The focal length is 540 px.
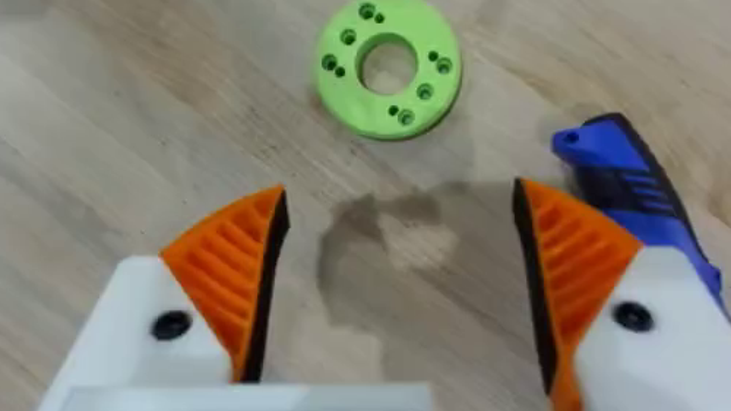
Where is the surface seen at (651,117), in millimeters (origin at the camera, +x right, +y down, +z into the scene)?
(176, -54, 321)

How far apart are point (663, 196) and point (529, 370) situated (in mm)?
132

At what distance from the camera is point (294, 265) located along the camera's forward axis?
0.346 meters

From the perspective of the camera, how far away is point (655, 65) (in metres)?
0.321

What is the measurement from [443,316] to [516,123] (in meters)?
0.129

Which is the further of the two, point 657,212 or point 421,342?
point 421,342

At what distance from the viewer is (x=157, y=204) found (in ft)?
1.173

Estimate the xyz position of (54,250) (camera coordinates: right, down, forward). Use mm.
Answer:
(-206, 30, 365)

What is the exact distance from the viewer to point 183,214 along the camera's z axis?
355 mm

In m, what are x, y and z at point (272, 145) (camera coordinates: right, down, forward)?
(-0.060, -0.039, 0.349)

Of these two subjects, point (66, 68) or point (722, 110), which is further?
point (66, 68)

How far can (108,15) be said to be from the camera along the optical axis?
364 mm

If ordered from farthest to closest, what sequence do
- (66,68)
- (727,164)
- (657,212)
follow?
(66,68) > (727,164) > (657,212)

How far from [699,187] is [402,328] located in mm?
201

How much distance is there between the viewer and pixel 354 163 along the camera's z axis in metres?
0.343

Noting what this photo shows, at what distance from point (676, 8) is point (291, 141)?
0.256m

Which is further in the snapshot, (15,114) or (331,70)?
(15,114)

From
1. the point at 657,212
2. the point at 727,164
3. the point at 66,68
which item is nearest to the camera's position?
the point at 657,212

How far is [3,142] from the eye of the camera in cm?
37.1

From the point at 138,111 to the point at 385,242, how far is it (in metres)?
0.186

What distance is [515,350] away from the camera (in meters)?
0.329

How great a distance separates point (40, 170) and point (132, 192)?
67 millimetres

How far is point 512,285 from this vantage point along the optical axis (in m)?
0.330
